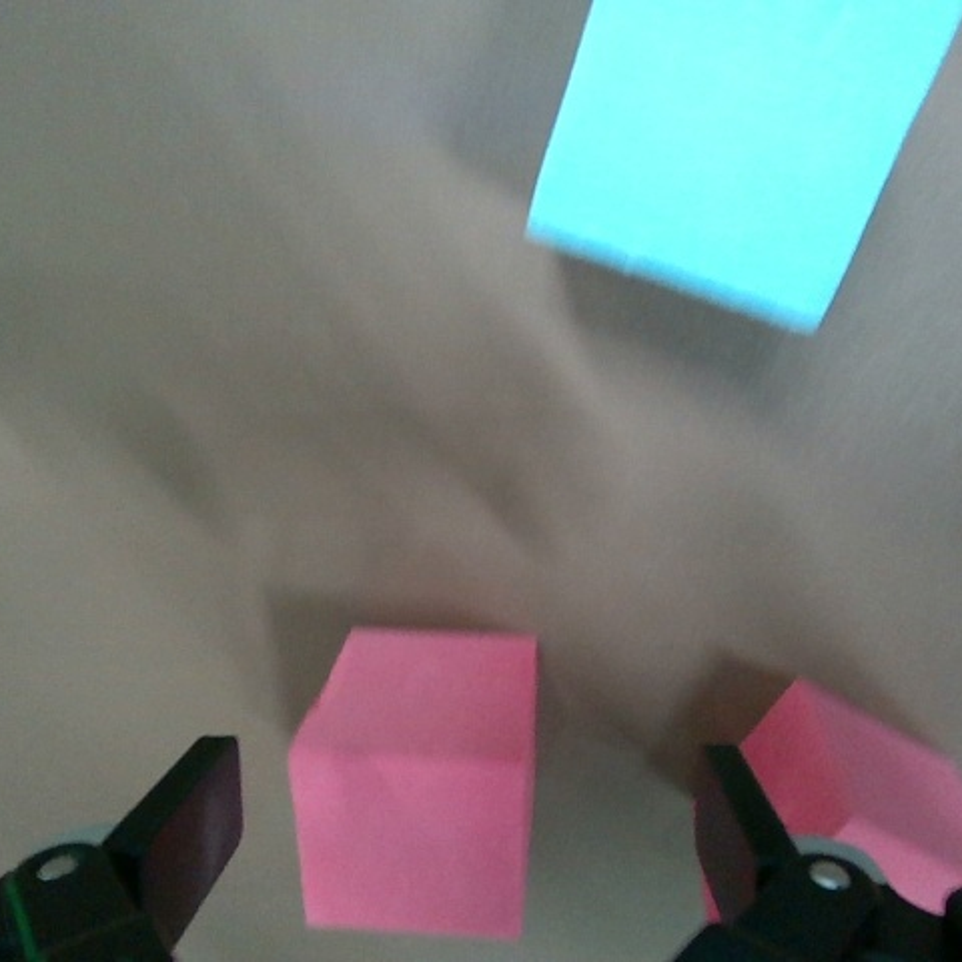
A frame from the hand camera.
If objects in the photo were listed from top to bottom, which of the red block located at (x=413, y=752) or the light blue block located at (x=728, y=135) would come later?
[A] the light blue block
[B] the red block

B

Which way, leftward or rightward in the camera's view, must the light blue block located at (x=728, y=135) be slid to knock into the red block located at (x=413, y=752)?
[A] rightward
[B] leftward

B

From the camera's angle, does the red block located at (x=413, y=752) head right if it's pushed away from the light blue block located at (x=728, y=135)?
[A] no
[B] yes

A

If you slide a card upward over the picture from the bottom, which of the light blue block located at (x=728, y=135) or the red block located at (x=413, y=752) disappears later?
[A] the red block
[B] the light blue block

B

